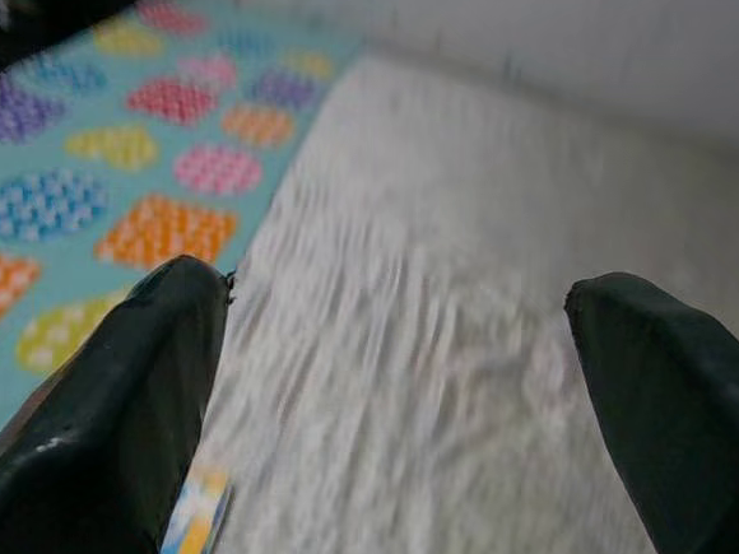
**Question:** how far away is pixel 617,352 from the camera in this shot
(in mm)
**Answer:** 86 mm.

**Question:** how far away is pixel 631,447 from the camera in this shot
(in mm)
**Answer:** 83 mm.

**Question:** how far away is pixel 187,546 from the camera in this shot
(in mm)
**Answer:** 379 mm.

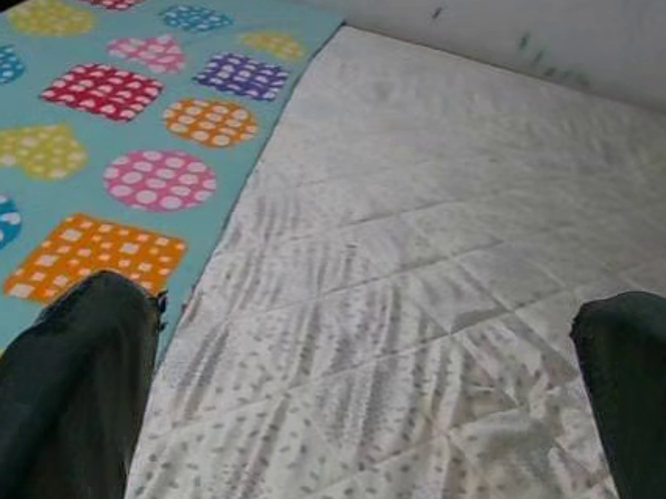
**Question:** how far away is pixel 418,133 from the camera in this shot
(in mm)
**Answer:** 997 mm.

**Question:** how far away is pixel 24,67 from the camera in this shot
(in mm)
**Answer:** 889 mm.

**Question:** how far away is pixel 635,264 from the camera in this shot
(in mm)
**Answer:** 830 mm.

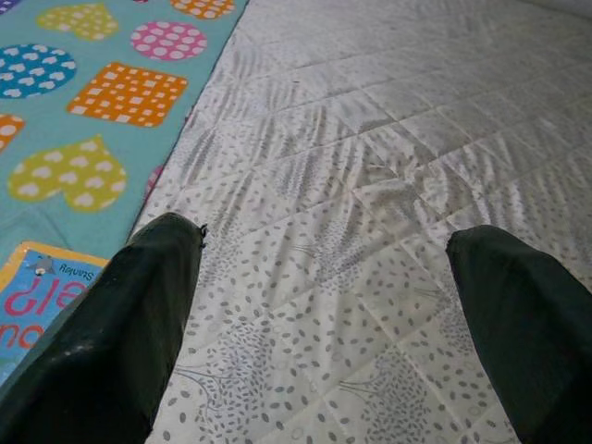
**Question:** how far away is pixel 330,147 from the camera in this shot
(in mm)
**Answer:** 575 mm.

**Question:** how far away is pixel 214,113 from the camera in this shot
(in mm)
**Answer:** 574 mm.

**Question:** how far away is pixel 373,131 from the camera in this shot
(in mm)
**Answer:** 619 mm.

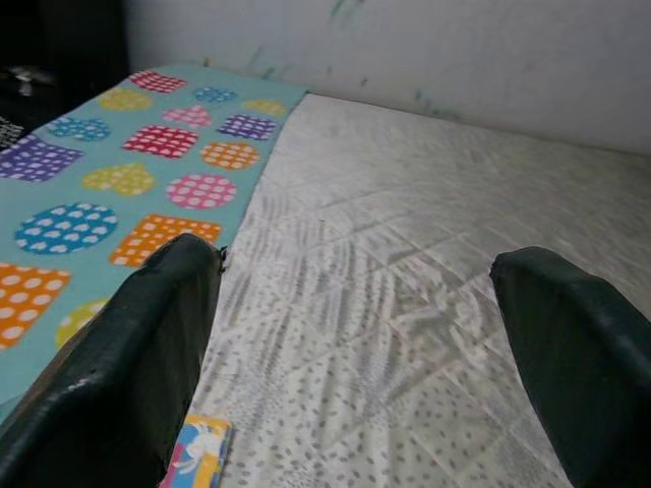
**Question:** how far away is pixel 400,315 from the camera in this shot
(in mm)
**Answer:** 603 mm.

**Question:** how far away is pixel 455,156 from the camera in this shot
(in mm)
**Answer:** 1140 mm.

**Question:** how far away is pixel 121,95 from the camera in this shot
(in mm)
**Answer:** 1069 mm.

